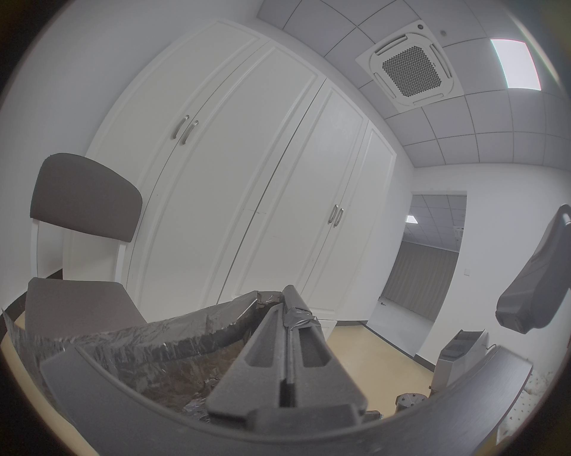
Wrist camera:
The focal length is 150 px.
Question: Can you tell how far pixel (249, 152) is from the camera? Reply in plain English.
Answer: 0.58 m, roughly.

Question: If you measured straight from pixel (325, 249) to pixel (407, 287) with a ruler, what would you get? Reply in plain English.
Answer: About 6.26 m.

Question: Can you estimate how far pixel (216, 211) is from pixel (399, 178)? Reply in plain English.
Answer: Close to 2.58 m.

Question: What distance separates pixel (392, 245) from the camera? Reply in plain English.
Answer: Close to 2.11 m.

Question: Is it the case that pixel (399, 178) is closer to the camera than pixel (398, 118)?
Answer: No

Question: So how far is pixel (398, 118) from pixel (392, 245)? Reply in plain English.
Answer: Close to 1.90 m.

